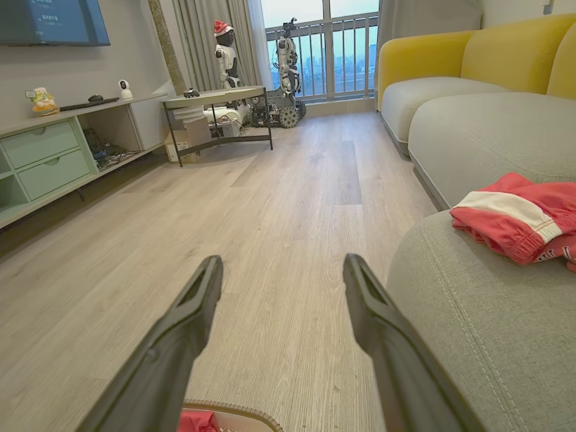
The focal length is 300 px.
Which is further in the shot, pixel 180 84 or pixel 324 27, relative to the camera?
pixel 324 27

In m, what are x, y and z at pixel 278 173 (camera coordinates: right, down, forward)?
(-0.057, -0.262, 1.894)

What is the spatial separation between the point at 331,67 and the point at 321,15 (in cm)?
54.6

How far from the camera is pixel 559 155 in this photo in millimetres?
640

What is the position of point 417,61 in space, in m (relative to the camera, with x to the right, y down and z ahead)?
(1.057, -1.265, 2.506)

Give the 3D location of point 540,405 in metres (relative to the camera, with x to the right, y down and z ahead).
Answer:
(0.184, 0.138, 0.221)

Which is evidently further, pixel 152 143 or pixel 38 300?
pixel 152 143

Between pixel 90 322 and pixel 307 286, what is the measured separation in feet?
2.137

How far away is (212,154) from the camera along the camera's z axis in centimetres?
254.8

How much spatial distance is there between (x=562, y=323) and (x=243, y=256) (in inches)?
36.47

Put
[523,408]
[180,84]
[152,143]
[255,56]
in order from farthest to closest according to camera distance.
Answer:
[255,56]
[180,84]
[152,143]
[523,408]

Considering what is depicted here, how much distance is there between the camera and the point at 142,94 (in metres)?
2.674

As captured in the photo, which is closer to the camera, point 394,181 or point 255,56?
point 394,181

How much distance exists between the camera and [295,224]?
127.2 cm

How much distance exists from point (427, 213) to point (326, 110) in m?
2.631

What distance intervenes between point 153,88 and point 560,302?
3230 mm

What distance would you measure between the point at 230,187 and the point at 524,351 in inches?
63.92

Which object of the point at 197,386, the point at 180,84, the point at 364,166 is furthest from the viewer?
the point at 180,84

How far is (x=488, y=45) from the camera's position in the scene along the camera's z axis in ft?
6.316

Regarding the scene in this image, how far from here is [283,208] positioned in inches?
56.10

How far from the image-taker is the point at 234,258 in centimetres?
109.1

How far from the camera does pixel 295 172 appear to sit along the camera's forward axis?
185.4cm

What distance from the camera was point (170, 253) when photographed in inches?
46.44
